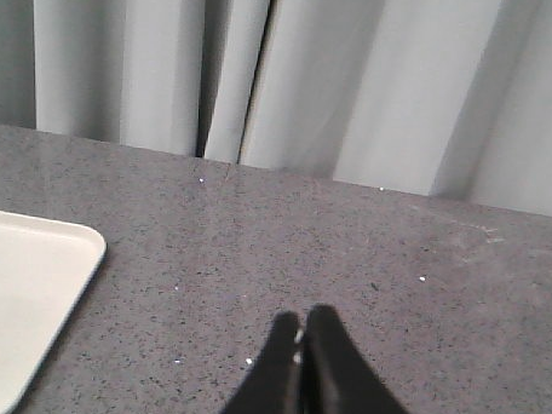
Point (348, 323) sits 0.508 m from the camera.
Point (69, 218) and point (506, 190) sit about 0.509 m from each other.
The Euclidean distance from point (69, 133) to point (323, 366) measures 0.690 m.
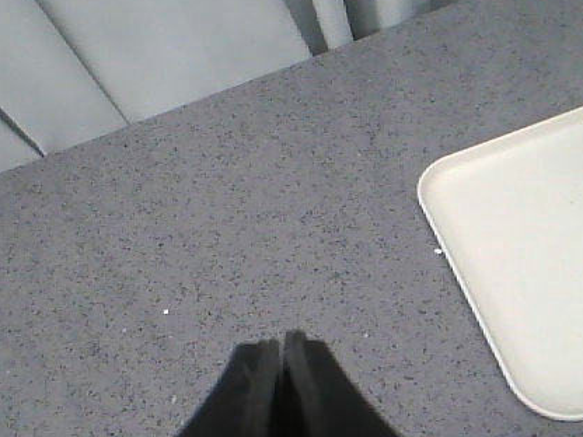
Point (412, 66) sits 0.623 m from the camera.
Point (412, 66) and point (9, 56) sit about 0.347 m from each other.
The Euclidean distance from point (110, 62) to point (259, 79) measures 0.140 m.
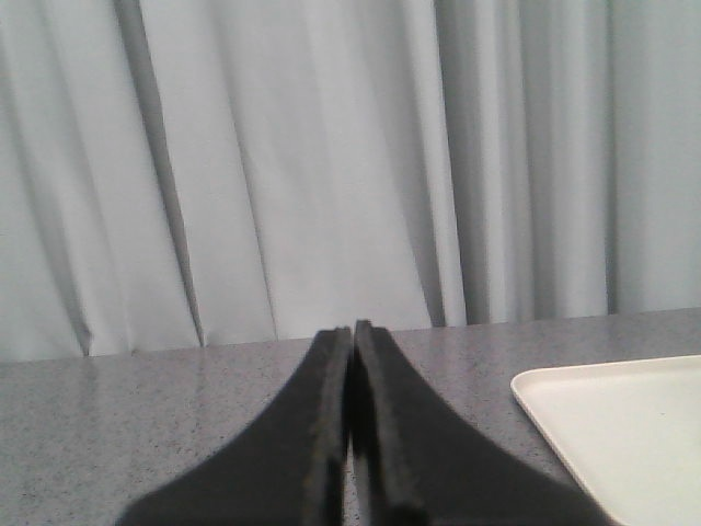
Point (172, 156) sits 0.606 m from the camera.
Point (172, 156) and point (102, 70) sit about 0.118 m from each other.
The Euclidean distance from point (389, 178) to point (300, 214) measures 0.114 m.
